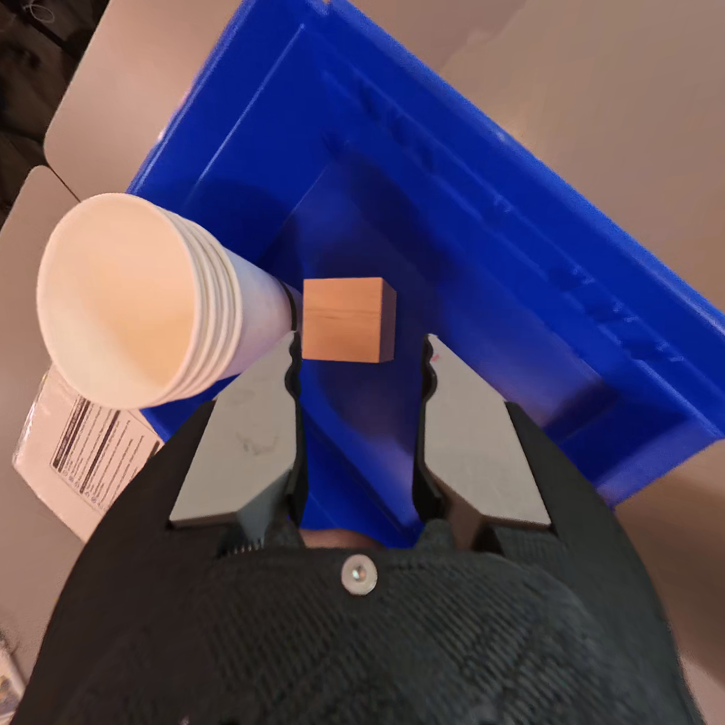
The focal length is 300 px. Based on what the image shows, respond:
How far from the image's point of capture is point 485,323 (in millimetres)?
214

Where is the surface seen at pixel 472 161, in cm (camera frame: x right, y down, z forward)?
(4.9, -8.9, 13.5)

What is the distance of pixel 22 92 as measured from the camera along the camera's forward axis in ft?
4.351

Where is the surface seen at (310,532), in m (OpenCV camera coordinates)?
(-0.028, 0.094, 0.167)

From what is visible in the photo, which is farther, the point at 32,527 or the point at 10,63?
the point at 10,63

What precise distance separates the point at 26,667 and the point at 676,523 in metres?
0.728

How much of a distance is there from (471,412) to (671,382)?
126mm

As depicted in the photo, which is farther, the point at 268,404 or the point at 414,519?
the point at 414,519

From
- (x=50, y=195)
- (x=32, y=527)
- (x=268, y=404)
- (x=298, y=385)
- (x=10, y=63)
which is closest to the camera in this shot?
(x=268, y=404)

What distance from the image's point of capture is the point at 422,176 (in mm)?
180

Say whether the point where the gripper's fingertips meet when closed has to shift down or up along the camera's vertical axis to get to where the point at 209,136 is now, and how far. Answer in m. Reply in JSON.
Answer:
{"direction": "up", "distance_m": 0.108}

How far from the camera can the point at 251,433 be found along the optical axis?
8.1 cm

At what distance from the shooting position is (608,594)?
0.051m

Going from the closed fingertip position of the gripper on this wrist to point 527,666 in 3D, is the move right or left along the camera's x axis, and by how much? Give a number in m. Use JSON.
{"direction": "right", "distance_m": 0.023}

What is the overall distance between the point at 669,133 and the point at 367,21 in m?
0.188

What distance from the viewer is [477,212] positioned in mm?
162

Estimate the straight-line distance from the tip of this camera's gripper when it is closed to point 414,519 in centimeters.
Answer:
16.6

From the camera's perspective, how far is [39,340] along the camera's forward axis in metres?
0.338

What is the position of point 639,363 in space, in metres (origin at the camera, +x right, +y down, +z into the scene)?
(0.138, 0.001, 0.151)

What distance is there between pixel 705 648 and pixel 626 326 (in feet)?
0.760

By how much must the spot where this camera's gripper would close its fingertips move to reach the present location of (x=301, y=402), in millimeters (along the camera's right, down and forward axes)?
(-51, 48, 104)

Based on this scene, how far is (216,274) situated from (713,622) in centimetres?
35.5

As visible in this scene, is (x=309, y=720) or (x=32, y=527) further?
(x=32, y=527)

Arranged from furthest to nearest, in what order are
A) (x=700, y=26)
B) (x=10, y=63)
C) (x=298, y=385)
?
(x=10, y=63) > (x=700, y=26) > (x=298, y=385)

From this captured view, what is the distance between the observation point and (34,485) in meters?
0.359

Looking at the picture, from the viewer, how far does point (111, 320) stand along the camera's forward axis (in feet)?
0.419

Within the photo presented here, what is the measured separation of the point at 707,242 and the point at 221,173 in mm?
292
